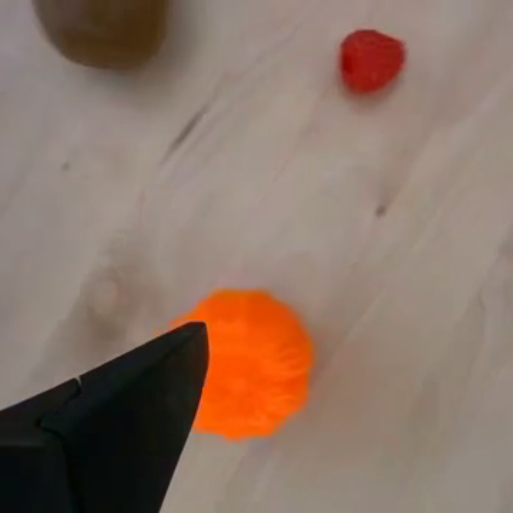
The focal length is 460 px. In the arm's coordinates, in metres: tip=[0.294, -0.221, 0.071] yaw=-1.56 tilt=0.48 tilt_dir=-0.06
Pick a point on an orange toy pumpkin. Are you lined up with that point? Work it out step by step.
Orange toy pumpkin: at (261, 348)
Where the gripper would land: (339, 333)
Offset right in the image ≈ -0.027 m
Offset up in the image ≈ -0.004 m
Image right, in the arm's axes = (cos(yaw), sin(yaw)) = (cos(-1.56), sin(-1.56)) = (0.011, -1.000)
Image up, in the arm's axes = (-sin(yaw), cos(yaw)) = (1.000, 0.011)
Move = offset right × image right + offset up × image up = -0.027 × (0.011, -1.000) + (-0.004) × (1.000, 0.011) = (-0.004, 0.027) m
Goal = tip + move = (0.294, -0.221) + (-0.004, 0.027) = (0.290, -0.194) m
Length of the move = √((-0.004)² + 0.027²) = 0.027 m
Lined up (within 0.02 m)? 0.027 ≥ 0.02, so no
